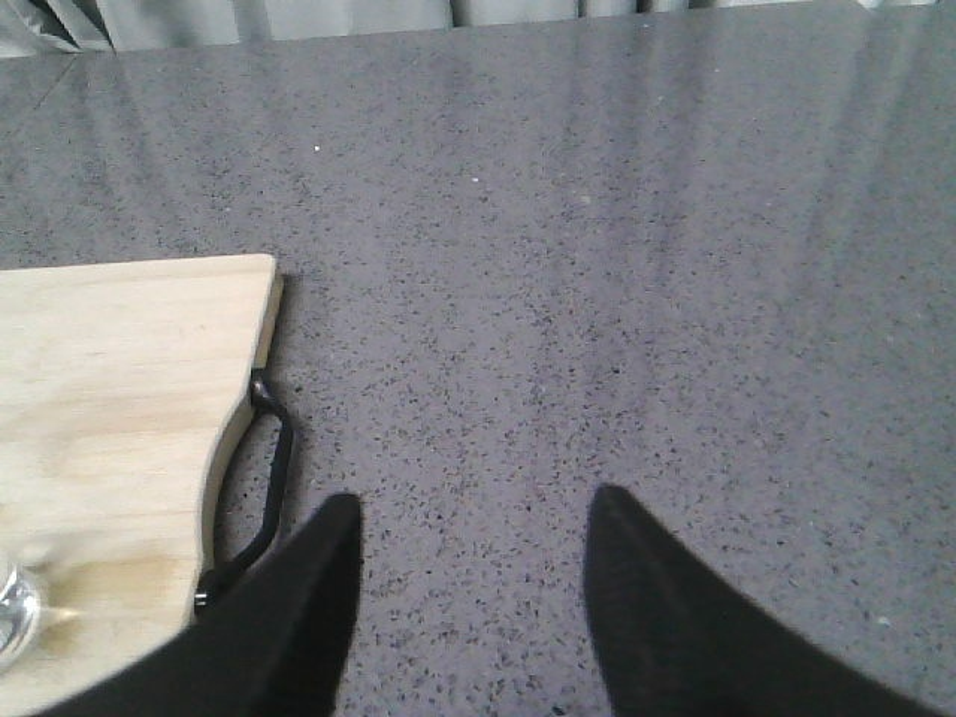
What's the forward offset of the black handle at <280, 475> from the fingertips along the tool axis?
155 mm
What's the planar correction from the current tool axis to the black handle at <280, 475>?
Left: 78 mm and down: 80 mm
